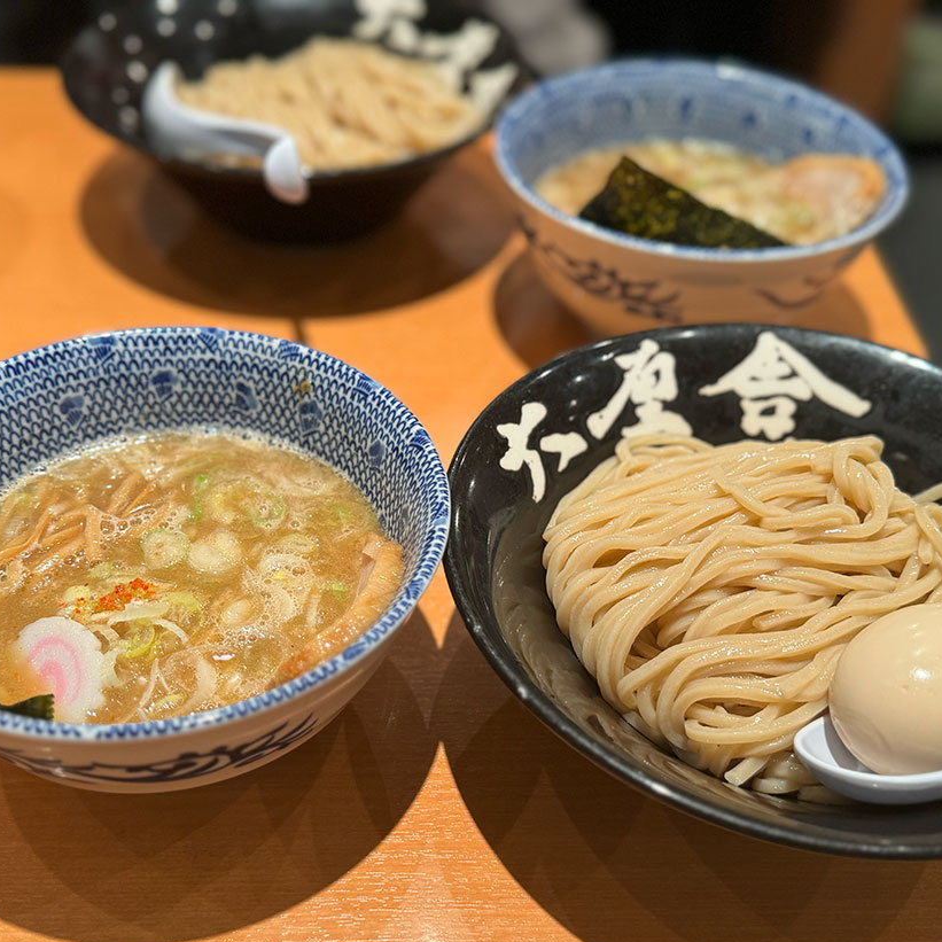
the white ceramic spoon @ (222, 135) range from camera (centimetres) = 72.5
